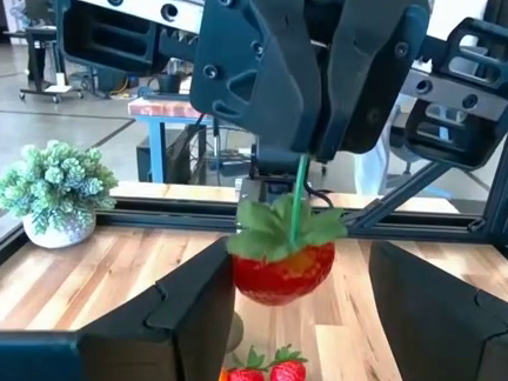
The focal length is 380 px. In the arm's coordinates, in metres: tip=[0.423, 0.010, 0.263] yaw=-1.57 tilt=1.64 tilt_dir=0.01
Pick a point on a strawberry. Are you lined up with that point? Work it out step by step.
Strawberry: pixel (283, 263)
Spot straight below the gripper: (305, 262)
Gap right in the image: about -0.006 m
Gap up in the image: about -0.006 m
Image right, in the arm's axes = (cos(yaw), sin(yaw)) = (cos(-1.57), sin(-1.57)) = (0.001, -1.000)
Image up, in the arm's axes = (-sin(yaw), cos(yaw)) = (1.000, 0.001)
Move = gap right * image right + gap up * image up = -0.006 * (0.001, -1.000) + (-0.006) * (1.000, 0.001) = (-0.006, 0.006) m
Goal = tip + move = (0.423, 0.010) + (-0.006, 0.006) = (0.417, 0.016) m
Length of the move = sqrt((-0.006)^2 + 0.006^2) = 0.008 m
Lined up (within 0.02 m)? 0.008 < 0.02, so yes
